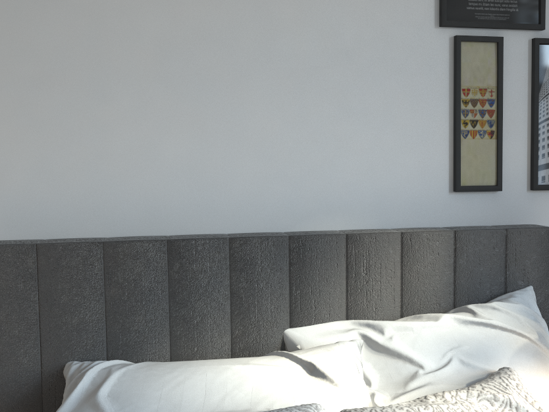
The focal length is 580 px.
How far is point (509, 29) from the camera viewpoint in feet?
6.17

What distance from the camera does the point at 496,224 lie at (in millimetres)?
1921

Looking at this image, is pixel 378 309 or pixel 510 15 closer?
pixel 378 309

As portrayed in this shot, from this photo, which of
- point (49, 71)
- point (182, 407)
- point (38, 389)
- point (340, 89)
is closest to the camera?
point (182, 407)

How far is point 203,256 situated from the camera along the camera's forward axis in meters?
1.62

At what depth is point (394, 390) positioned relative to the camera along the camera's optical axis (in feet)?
4.92

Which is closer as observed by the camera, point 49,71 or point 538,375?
point 538,375

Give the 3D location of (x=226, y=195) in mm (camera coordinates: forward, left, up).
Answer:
(1787, 145, 33)

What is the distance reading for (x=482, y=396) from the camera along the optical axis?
129 centimetres

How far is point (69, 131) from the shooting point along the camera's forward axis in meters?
1.71

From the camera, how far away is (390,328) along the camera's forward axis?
1.61 meters

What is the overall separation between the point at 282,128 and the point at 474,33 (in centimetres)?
71

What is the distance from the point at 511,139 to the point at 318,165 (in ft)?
2.17

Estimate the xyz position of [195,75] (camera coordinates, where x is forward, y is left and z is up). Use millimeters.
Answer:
(1752, 237, 391)

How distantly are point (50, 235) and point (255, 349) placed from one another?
26.6 inches

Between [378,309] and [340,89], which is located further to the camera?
[340,89]

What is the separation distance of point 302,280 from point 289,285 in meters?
0.04

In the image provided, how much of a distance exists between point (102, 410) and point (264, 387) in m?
0.38

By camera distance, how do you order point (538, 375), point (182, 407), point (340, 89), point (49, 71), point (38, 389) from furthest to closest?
point (340, 89)
point (49, 71)
point (38, 389)
point (538, 375)
point (182, 407)

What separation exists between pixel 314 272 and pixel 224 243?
271 millimetres

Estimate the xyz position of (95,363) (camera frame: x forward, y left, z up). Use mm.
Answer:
(1535, 463, -408)

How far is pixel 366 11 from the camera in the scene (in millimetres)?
1815

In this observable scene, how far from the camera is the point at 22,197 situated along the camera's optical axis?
1.70 metres
